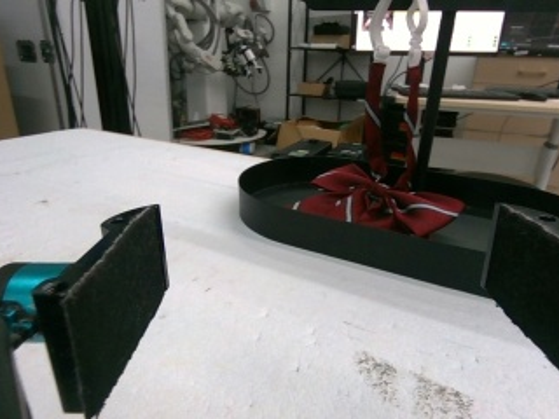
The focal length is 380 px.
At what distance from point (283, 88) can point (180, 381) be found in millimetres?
3485

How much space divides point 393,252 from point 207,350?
0.133m

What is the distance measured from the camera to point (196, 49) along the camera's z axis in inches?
110.31

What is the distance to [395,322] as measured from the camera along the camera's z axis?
20.9 cm

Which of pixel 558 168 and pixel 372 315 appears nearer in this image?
pixel 372 315

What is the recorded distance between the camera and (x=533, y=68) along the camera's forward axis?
6.796 feet

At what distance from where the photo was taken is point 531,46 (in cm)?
153.2

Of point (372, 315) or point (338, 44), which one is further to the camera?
point (338, 44)

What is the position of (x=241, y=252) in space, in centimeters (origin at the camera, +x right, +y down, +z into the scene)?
(-2.7, 3.1, 27.7)

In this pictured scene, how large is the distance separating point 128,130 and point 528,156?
1.750 metres

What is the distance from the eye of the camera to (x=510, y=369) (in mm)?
179

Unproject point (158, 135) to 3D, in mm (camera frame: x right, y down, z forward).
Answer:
(-784, -480, 2463)

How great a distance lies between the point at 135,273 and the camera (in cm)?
8.3

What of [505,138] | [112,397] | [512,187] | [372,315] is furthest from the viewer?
[505,138]

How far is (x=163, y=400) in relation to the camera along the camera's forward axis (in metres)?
0.158

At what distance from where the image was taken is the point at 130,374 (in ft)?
0.560

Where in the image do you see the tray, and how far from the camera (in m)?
(334, 234), 0.265 m

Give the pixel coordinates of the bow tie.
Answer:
[378, 203]

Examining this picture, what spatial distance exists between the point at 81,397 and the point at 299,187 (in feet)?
1.156
